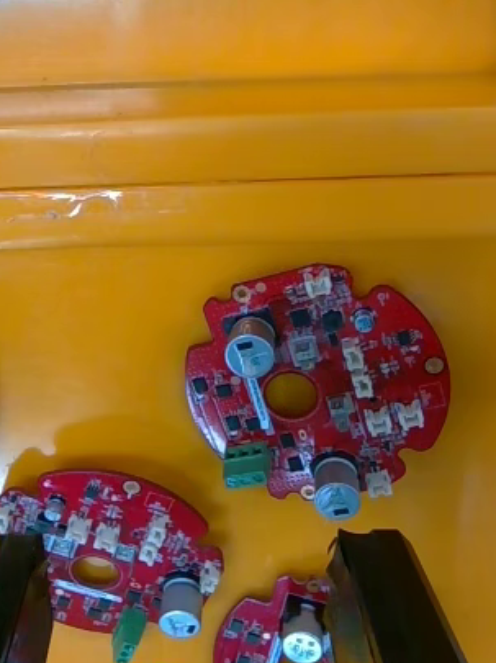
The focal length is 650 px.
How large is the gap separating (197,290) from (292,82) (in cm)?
7.7

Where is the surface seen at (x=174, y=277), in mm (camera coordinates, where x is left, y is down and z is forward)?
(26, -19, 222)

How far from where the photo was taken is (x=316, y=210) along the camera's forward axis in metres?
0.151

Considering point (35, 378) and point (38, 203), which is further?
point (35, 378)

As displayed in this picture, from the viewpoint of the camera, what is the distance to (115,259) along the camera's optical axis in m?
0.218

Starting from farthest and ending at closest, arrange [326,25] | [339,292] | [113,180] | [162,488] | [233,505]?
[233,505] > [162,488] > [339,292] > [326,25] > [113,180]

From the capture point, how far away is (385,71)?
19.8 cm

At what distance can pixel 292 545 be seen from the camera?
0.272 m

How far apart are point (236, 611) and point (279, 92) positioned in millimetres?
211

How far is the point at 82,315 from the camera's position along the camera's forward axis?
22.6 centimetres

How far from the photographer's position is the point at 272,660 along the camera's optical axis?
0.290 metres

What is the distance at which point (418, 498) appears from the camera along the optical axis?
0.869 ft

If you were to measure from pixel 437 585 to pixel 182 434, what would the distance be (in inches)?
4.94

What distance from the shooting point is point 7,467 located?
0.251 meters

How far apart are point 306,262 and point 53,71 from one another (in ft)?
0.342

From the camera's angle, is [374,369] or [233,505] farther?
[233,505]

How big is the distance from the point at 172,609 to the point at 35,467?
7.4 cm

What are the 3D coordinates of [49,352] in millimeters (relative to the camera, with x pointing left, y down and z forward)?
(72, 8, 231)

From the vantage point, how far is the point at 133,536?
0.250 meters

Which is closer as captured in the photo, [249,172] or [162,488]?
[249,172]

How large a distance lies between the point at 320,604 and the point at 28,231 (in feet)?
0.657

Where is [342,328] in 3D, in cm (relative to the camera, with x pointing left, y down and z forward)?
(-3.2, -0.2, 22.1)

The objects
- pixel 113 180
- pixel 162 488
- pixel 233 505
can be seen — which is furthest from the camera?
pixel 233 505
